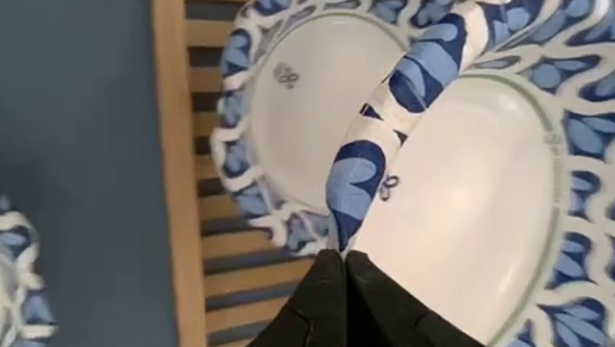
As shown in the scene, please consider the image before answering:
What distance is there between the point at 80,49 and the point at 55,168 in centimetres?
6.7

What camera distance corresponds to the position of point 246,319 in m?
0.312

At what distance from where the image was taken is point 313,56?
0.935ft

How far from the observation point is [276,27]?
0.828 feet

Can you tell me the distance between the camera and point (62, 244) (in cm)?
25.5

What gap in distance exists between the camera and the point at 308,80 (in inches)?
11.35

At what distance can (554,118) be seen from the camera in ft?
0.580

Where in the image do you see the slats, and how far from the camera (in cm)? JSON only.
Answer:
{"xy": [243, 245], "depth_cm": 30.4}

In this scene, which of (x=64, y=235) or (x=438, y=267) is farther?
(x=64, y=235)

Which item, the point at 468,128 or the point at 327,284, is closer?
the point at 327,284

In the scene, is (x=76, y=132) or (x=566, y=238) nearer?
(x=566, y=238)

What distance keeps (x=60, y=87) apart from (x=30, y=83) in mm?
15

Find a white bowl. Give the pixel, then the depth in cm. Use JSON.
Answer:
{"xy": [519, 176], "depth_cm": 18.4}

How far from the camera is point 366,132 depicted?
118 mm

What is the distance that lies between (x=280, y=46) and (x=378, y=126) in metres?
0.169

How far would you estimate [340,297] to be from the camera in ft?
0.258

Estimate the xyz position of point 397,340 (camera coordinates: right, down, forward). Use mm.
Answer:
(13, 24, 63)

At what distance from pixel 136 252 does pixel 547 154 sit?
0.229 meters

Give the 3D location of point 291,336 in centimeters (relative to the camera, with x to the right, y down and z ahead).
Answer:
(-0.2, 2.4, 6.4)
